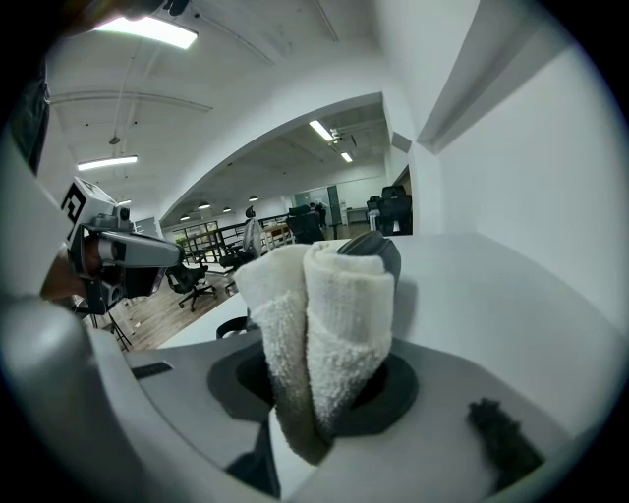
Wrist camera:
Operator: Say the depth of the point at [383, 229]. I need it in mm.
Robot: Around 2209 millimeters.
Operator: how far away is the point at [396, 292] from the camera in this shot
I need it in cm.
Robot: Close to 32 centimeters.
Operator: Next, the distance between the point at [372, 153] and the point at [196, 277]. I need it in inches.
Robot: Best guess: 253 inches.
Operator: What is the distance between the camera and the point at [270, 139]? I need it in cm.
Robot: Estimated at 180 centimeters.
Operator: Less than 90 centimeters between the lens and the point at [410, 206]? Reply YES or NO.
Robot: NO
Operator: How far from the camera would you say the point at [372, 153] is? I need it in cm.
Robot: Close to 480 centimeters.
